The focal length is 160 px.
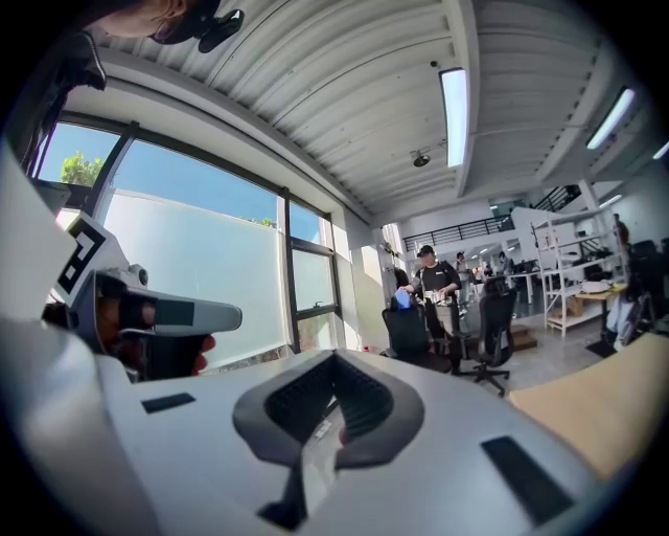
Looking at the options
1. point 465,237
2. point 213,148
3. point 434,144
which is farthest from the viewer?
point 465,237

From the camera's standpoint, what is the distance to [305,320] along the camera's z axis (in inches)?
73.01

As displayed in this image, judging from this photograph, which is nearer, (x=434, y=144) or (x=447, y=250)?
(x=434, y=144)

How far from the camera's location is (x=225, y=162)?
1150 millimetres

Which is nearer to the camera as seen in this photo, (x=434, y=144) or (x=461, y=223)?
(x=434, y=144)

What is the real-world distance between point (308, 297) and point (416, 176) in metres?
2.385

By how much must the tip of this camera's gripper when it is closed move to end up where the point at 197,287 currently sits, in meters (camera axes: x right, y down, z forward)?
(-0.998, 0.058, 0.835)

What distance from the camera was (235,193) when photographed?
1291 millimetres

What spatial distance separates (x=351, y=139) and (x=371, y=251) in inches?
53.83

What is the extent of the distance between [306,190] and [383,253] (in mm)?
1351

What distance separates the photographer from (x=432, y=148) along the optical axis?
1499 mm

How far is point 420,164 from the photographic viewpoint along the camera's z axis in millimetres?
1385

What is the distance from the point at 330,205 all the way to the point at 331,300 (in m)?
1.401

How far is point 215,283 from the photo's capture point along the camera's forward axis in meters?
1.065

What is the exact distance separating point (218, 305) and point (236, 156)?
1712 mm

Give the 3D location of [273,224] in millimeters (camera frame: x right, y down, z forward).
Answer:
(-673, -523, 1637)

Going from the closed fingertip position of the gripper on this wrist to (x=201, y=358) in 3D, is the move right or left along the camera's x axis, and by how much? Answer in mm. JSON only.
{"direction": "left", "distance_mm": 125}

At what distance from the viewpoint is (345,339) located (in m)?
2.193

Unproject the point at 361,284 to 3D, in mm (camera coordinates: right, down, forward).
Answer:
(361, 165, 2128)

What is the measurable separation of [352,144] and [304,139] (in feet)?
1.766

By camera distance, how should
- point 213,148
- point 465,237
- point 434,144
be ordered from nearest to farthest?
point 213,148, point 434,144, point 465,237

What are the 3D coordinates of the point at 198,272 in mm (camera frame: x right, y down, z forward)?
(-1011, 4, 960)

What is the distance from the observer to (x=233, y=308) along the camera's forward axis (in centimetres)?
13.3

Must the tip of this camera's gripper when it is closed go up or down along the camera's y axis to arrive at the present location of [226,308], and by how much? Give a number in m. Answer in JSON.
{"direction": "up", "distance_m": 0.020}

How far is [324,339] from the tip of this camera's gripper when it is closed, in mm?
2173

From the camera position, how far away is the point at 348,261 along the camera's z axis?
2.246m

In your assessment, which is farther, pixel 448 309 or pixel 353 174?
pixel 353 174
